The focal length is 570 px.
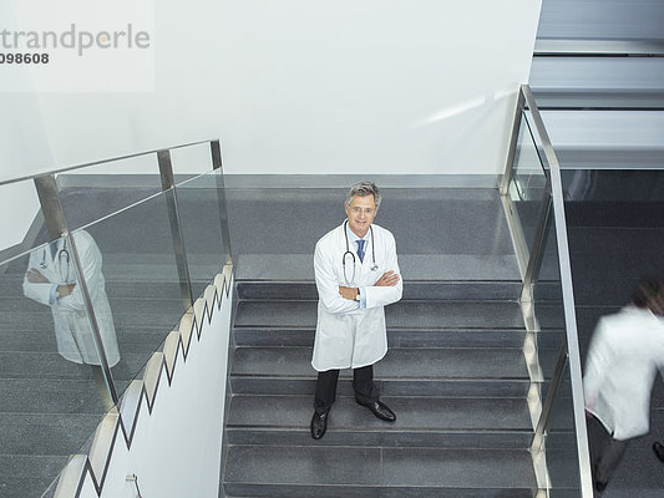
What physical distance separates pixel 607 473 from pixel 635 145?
2815 mm

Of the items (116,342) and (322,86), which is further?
(322,86)

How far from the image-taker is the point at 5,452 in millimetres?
1711

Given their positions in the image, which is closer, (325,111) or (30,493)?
(30,493)

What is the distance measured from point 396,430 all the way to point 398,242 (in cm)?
147

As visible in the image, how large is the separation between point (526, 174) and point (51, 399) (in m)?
3.45

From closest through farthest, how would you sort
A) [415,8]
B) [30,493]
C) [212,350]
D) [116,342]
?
[30,493] → [116,342] → [212,350] → [415,8]

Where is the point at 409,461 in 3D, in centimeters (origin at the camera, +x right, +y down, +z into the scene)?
(52, 143, 380)

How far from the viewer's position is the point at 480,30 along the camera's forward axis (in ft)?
14.5

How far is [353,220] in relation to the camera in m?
2.96

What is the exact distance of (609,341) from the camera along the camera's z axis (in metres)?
2.77

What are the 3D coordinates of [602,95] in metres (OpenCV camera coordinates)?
(2.48, -1.41, 5.17)

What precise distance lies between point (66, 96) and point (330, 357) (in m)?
3.27

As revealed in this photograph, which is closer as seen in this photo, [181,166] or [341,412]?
[341,412]

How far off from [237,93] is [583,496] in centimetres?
382

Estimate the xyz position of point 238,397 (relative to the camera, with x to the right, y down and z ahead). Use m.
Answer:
(-0.66, 1.05, 4.03)

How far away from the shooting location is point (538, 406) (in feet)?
12.3

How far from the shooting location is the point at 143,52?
15.1 ft

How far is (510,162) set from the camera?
4.95 m

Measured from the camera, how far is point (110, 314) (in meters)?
2.34

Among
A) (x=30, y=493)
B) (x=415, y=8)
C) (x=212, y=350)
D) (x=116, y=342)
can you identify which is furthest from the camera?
(x=415, y=8)

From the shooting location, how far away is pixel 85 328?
2.11 m

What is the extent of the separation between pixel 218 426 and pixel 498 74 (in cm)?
345
